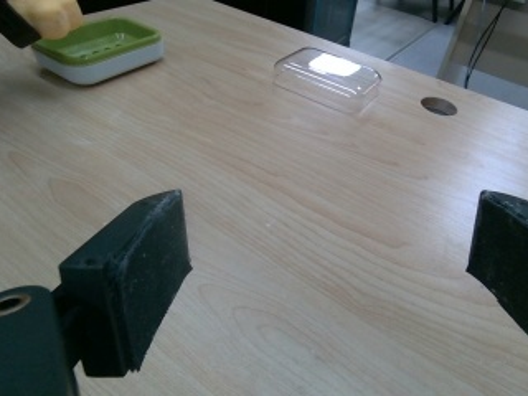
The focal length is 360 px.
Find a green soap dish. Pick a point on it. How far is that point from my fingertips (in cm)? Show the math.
Where the fingertips would meet: at (338, 218), depth: about 11.2 cm
Green soap dish: at (98, 56), depth: about 40.3 cm
Forward = object depth - fingertip depth = 40.3 - 11.2 = 29.1 cm
Right of the fingertips: about -24.8 cm
Down from the fingertips: about -16.6 cm
Straight-line distance = sqrt(forward^2 + right^2 + down^2) = sqrt(29.1^2 + (-24.8)^2 + (-16.6)^2) = 41.7 cm
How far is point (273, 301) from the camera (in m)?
0.24
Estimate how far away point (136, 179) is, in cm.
31.6
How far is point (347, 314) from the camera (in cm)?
24.4
